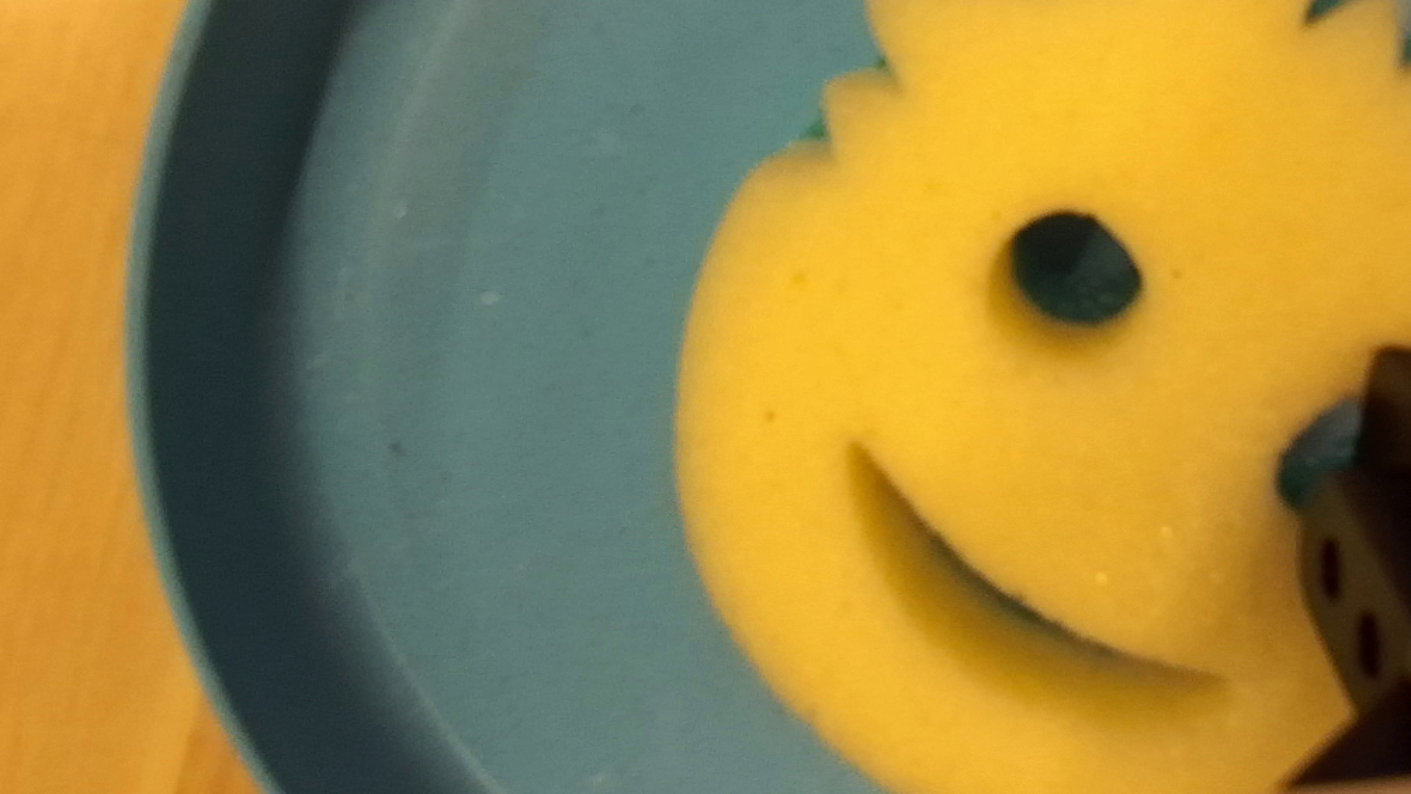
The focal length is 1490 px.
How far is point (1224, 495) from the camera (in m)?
0.15
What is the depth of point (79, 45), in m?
0.18
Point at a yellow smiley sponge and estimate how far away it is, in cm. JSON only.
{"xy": [1141, 200], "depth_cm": 14.8}
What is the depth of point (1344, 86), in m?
0.14
